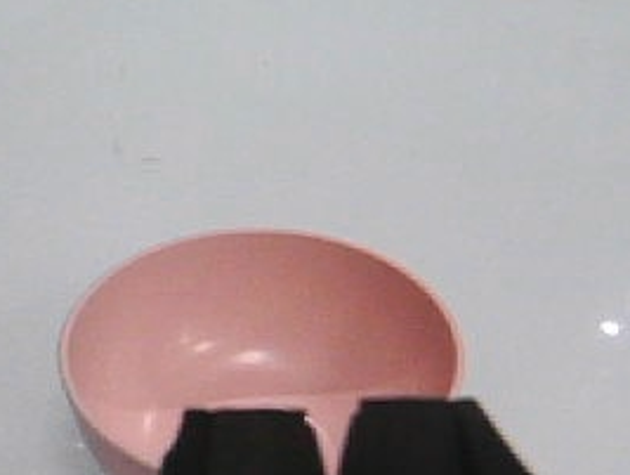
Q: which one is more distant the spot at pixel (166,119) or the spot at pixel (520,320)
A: That's the spot at pixel (166,119).
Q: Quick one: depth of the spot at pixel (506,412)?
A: That's 45.7 cm.
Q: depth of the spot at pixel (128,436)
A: 40.6 cm, roughly.
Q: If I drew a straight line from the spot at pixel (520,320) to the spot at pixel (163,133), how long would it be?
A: Roughly 23.0 cm.
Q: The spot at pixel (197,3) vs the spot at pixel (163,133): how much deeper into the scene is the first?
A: Approximately 15.4 cm.
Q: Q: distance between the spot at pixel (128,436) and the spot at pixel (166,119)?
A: About 27.2 cm apart.
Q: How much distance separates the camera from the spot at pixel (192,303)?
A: Roughly 44.0 cm from the viewpoint.
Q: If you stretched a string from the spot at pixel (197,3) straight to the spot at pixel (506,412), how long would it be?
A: I'd say 42.6 cm.
